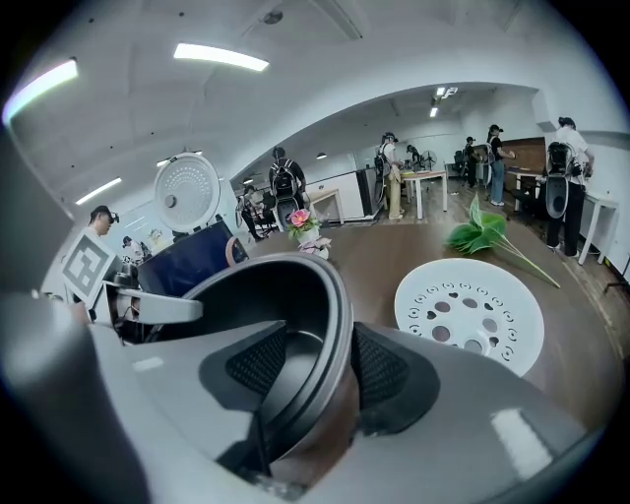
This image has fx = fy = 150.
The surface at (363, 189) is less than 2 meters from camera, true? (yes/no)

no

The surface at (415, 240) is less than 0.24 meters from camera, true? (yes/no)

no

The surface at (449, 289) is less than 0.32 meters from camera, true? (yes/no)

yes

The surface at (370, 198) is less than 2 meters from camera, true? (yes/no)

no

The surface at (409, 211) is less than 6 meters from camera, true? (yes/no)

yes

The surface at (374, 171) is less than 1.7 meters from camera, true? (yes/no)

no

